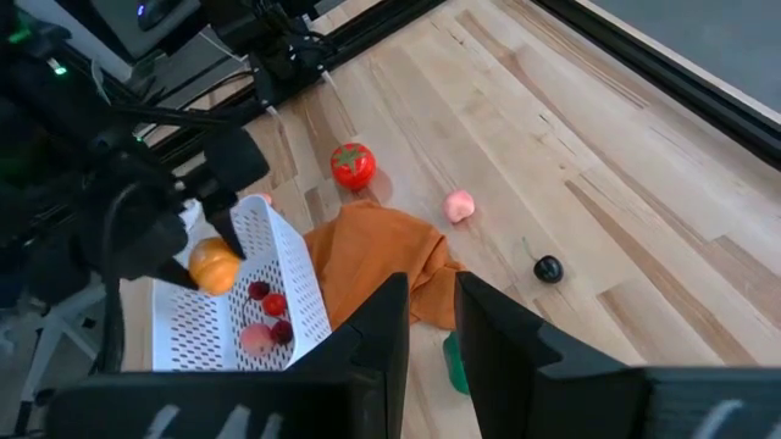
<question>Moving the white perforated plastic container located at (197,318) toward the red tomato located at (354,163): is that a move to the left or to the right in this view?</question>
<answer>right</answer>
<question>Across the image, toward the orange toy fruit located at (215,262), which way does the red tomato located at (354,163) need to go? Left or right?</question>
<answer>left</answer>
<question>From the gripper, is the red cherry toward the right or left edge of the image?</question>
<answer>left</answer>
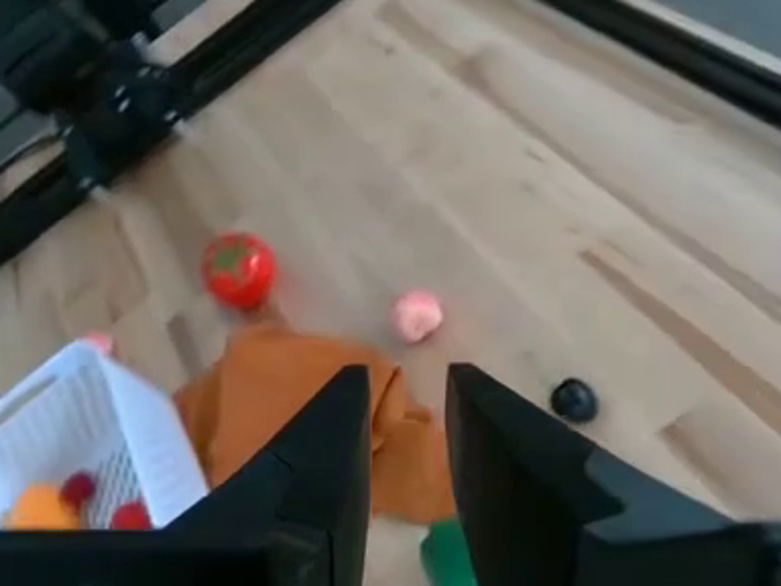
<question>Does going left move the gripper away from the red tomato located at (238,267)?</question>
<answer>no</answer>
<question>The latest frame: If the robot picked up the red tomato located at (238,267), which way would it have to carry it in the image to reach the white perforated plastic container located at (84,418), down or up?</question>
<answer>down</answer>
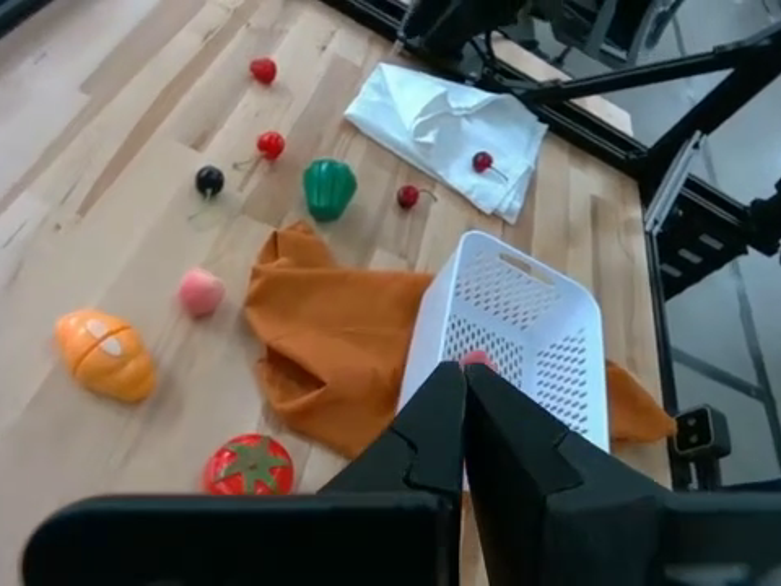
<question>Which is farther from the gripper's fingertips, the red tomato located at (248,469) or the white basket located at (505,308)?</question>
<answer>the white basket</answer>
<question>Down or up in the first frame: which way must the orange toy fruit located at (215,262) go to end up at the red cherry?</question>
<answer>down</answer>
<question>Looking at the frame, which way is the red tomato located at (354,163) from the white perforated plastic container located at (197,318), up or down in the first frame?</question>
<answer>up</answer>
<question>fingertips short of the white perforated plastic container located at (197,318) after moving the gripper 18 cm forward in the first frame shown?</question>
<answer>yes</answer>
